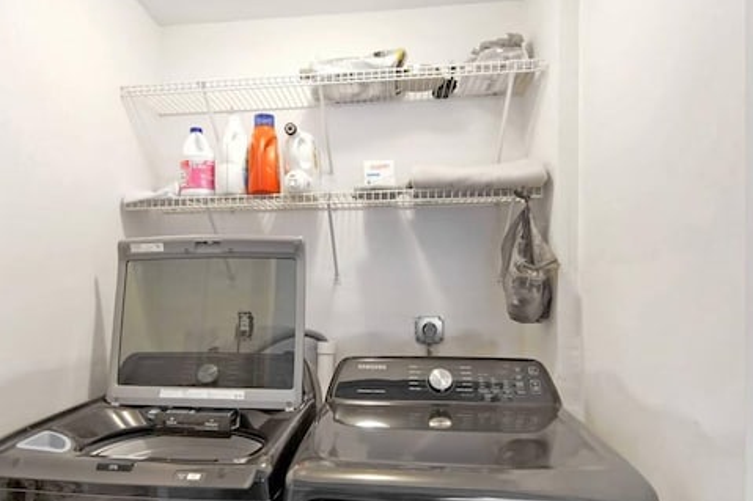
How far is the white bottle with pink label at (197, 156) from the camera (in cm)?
182.6
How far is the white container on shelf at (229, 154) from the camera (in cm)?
183.9
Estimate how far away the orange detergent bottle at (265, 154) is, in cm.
181.6
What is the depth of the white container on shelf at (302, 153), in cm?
181.7
